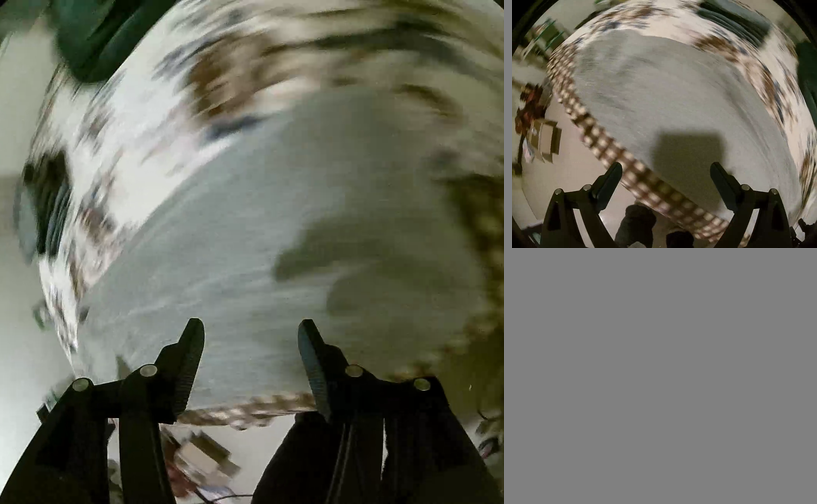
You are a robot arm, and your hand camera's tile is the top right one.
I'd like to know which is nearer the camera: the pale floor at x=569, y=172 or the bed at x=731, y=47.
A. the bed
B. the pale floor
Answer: A. the bed
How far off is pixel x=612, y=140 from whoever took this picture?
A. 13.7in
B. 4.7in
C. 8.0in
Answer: C. 8.0in
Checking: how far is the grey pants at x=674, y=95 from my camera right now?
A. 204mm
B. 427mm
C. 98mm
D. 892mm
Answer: A. 204mm
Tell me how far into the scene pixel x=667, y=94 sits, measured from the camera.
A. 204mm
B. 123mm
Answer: A. 204mm
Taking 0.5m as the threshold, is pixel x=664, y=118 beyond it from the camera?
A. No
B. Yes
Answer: A. No
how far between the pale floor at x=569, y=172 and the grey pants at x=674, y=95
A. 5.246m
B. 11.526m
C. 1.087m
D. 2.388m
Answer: C. 1.087m
